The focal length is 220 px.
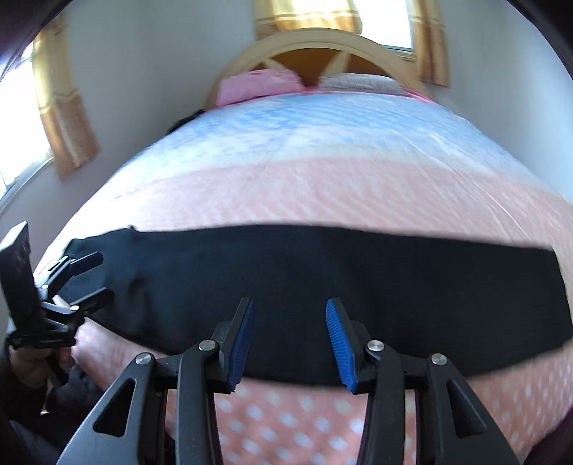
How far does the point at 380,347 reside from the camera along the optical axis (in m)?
0.071

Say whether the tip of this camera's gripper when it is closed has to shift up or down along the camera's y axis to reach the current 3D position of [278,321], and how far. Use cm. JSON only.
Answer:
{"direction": "down", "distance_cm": 2.3}

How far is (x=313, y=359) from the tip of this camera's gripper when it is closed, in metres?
0.052

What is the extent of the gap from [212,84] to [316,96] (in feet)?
3.850

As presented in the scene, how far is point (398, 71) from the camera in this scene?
113.2cm

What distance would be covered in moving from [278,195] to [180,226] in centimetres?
15.9

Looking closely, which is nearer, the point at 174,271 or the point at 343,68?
the point at 174,271

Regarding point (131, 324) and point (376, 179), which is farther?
point (376, 179)

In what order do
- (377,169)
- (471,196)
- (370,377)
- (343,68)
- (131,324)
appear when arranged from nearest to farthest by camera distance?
(370,377)
(131,324)
(471,196)
(377,169)
(343,68)

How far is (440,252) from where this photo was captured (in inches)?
7.28

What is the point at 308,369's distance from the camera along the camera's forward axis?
0.142 meters

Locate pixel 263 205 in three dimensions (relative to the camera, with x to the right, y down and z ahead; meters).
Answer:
(-0.035, -0.056, 0.303)

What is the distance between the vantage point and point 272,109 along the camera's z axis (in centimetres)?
85.6

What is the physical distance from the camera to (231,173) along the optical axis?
40.8 cm

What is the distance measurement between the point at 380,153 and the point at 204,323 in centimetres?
41.7

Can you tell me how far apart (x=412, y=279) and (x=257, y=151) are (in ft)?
1.386

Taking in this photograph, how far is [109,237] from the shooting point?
30.9 centimetres

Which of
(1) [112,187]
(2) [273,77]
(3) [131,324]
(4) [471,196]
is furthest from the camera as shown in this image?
(2) [273,77]

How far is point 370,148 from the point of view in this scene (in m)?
0.406

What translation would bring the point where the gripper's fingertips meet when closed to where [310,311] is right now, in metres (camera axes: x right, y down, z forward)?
(0.016, 0.016, 0.041)

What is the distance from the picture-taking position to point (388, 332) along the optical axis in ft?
0.479

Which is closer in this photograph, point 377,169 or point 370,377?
point 370,377

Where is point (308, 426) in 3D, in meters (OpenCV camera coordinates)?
(0.014, 0.128, 0.116)

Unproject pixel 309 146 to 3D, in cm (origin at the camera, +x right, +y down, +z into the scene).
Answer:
(4.6, -21.6, 44.5)

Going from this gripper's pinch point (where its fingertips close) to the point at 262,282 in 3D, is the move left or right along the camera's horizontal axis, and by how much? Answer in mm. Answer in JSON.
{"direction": "left", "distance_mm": 25}

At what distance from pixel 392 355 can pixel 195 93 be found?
7.573ft
